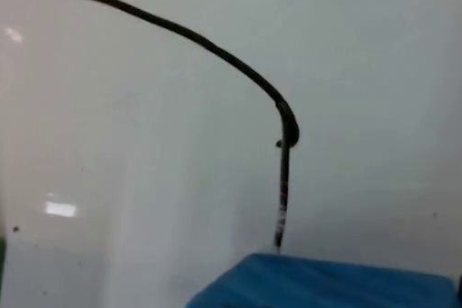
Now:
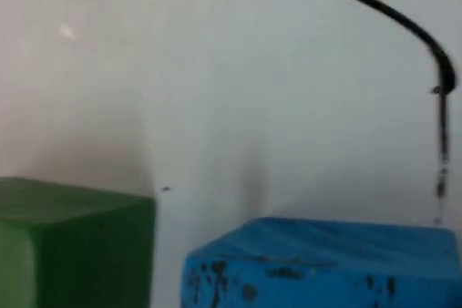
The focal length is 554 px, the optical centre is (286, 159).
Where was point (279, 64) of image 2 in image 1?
[137, 108]
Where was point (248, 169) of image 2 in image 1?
[102, 209]
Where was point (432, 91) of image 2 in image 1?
[277, 145]
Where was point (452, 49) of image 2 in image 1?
[296, 106]
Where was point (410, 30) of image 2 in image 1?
[260, 85]
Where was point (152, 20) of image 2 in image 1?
[16, 57]
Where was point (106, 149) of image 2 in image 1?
out of view
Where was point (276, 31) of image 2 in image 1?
[136, 76]
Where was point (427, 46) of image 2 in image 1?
[274, 102]
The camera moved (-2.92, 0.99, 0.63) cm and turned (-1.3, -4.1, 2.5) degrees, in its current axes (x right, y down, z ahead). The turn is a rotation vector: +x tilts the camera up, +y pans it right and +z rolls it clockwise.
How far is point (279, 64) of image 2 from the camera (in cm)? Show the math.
Match in image 1: (137, 108)
Lens distortion: small
With the camera's turn undone = (137, 108) rotated by (1.3, 4.1, -2.5) degrees = (176, 102)
Shift in x = 176 - 279 = -103 px
Pixels from centre = 176 - 286 = -110 px
Depth = (focal length * move right - pixels from centre * move ahead) / shift = (554 * (-2.92) - (-110) * 0.63) / (-103) = (-1617.68 - (-69.3)) / (-103) = -1548.38 / (-103) = 15.0 cm
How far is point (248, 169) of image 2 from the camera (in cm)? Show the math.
Match in image 1: (102, 209)
Lens distortion: small
With the camera's turn undone = (102, 209) rotated by (1.3, 4.1, -2.5) degrees = (147, 202)
Shift in x = 147 - 248 = -101 px
Pixels from centre = 147 - 286 = -139 px
Depth = (focal length * move right - pixels from centre * move ahead) / shift = (554 * (-2.92) - (-139) * 0.63) / (-101) = (-1617.68 - (-87.57)) / (-101) = -1530.11 / (-101) = 15.1 cm
